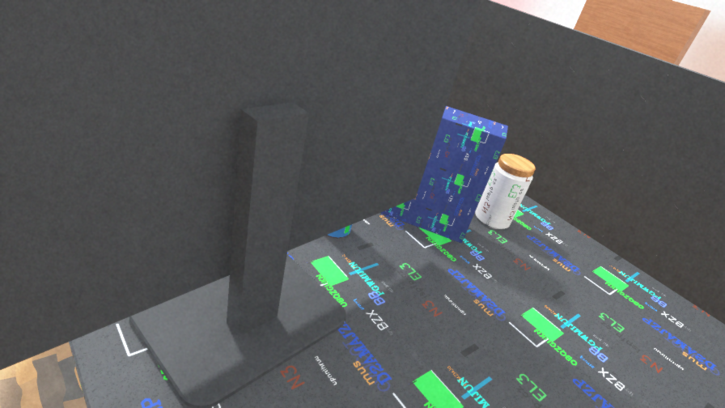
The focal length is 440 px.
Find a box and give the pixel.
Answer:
(454, 175)

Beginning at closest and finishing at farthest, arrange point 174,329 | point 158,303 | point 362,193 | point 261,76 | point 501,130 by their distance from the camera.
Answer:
point 261,76 < point 158,303 < point 174,329 < point 362,193 < point 501,130

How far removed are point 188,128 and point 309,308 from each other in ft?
0.978

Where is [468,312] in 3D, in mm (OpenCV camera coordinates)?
(152, 156, 640)

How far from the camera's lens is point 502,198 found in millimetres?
805

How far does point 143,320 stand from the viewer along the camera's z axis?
1.645 feet

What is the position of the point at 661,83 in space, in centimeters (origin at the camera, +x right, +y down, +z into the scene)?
(63.4, -25.5, 94.1)

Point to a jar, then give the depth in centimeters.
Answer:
[505, 191], 79.7 centimeters

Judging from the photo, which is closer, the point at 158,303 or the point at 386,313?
the point at 158,303

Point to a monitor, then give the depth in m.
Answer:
[205,167], 0.386 m

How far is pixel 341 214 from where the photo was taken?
58.1cm

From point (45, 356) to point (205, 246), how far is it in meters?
1.212

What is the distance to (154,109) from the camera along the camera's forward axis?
0.326 m

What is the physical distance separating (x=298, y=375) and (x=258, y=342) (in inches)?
2.31

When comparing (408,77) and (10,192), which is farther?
(408,77)

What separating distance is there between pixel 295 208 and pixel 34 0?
30.4 cm

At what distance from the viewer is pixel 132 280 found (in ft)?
1.293

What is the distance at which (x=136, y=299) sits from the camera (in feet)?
1.340

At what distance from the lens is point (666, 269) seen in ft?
3.290

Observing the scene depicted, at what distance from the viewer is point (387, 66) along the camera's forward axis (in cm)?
48.9
